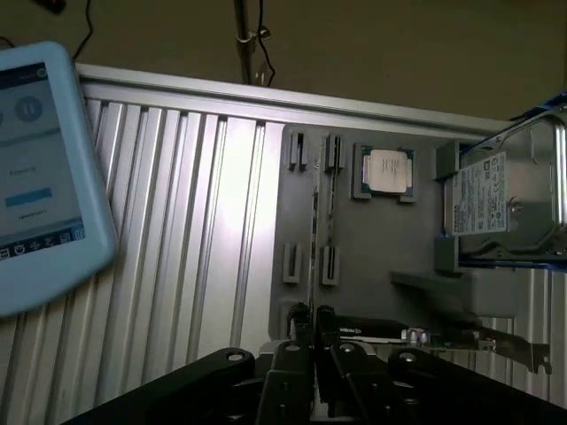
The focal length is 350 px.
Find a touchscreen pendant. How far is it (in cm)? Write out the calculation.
Pixel: (41, 177)
Endpoints: (58, 43), (58, 296)
Size in the image = 296 − 43 = 253 px
Real size ≈ 22.2 cm
Depth = focal length × real size ÷ size in the image = 350 × 22.2 ÷ 253 = 30.7 cm
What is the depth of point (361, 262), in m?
0.34
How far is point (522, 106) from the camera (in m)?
1.32
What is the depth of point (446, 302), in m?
0.34
